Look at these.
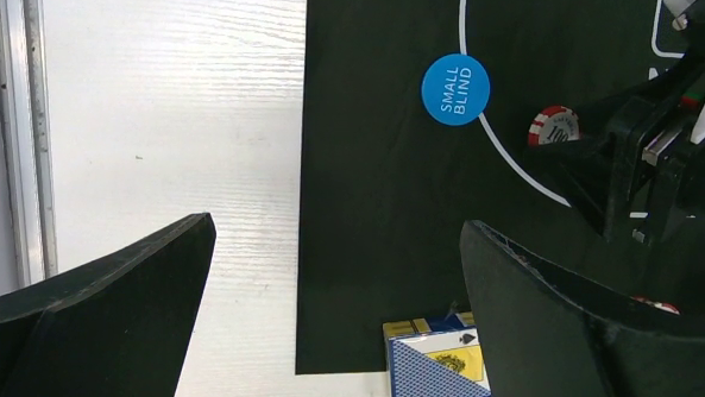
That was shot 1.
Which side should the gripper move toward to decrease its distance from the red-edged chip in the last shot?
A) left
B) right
B) right
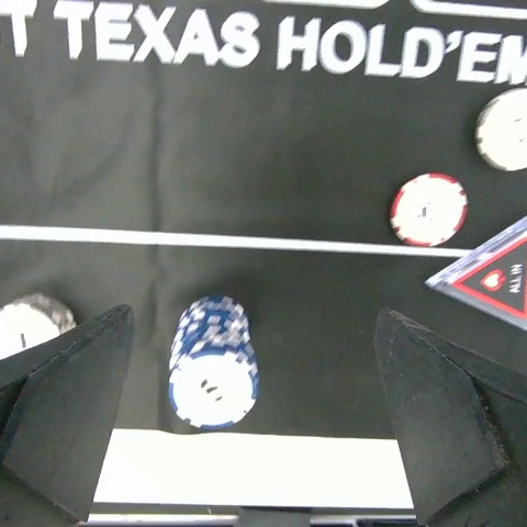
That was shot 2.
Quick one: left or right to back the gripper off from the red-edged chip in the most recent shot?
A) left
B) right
A) left
